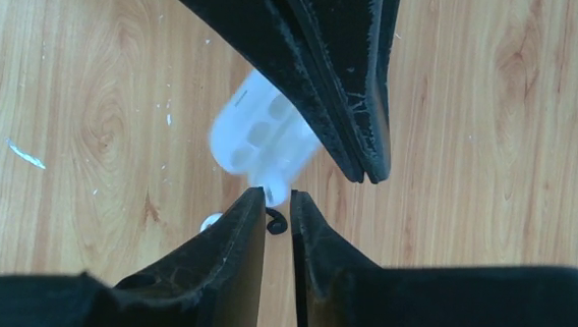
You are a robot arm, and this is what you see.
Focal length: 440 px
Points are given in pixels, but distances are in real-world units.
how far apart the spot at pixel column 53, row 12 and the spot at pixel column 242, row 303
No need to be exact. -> About 31 cm.
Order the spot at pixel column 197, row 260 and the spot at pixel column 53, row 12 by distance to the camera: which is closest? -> Looks like the spot at pixel column 197, row 260.
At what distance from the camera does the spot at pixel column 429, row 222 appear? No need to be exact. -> I'd say 43 cm.
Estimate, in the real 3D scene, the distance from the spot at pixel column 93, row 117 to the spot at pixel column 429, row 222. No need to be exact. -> Estimated: 32 cm.
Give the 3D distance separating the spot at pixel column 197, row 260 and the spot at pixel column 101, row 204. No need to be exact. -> Somewhere around 29 cm.
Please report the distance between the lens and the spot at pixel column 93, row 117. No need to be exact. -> Looks like 34 cm.
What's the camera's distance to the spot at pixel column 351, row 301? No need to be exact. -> Depth: 3 cm.
